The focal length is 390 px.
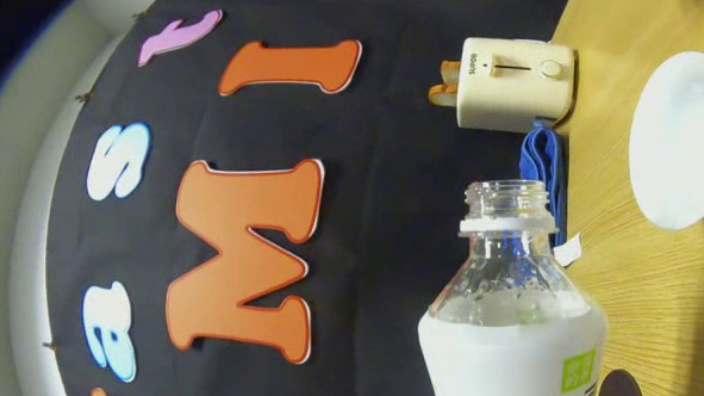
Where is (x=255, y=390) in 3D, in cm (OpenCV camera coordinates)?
(-20.7, 36.1, 60.3)

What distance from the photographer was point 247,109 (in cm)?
74.6

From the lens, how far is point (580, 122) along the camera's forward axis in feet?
1.35

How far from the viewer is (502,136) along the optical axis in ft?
2.13

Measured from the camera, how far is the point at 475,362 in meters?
0.08

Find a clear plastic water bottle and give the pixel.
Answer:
(516, 375)

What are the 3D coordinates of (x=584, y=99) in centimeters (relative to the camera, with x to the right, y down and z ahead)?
(27.1, -15.8, 40.6)

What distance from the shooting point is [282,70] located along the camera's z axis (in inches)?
30.34

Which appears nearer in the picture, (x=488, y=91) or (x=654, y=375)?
(x=654, y=375)

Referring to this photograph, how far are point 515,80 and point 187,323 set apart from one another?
717mm

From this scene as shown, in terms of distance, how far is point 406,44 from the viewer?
74.3 centimetres

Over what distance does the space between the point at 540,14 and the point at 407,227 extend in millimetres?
523

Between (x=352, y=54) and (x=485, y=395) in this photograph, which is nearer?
(x=485, y=395)

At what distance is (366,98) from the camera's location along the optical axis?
714 millimetres

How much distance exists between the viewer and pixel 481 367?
0.262 feet

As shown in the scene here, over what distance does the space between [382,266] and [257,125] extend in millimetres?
393

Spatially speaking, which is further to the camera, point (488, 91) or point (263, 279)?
point (263, 279)

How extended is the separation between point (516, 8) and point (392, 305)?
663 mm
